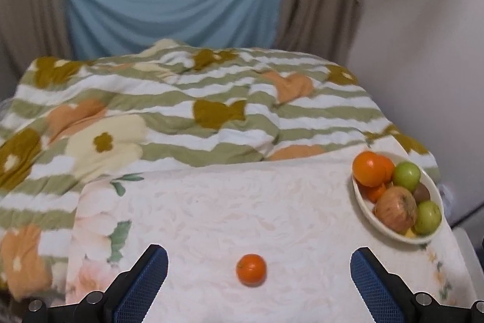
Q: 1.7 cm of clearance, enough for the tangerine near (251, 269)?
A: No
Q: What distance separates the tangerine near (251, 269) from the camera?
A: Roughly 10.4 in
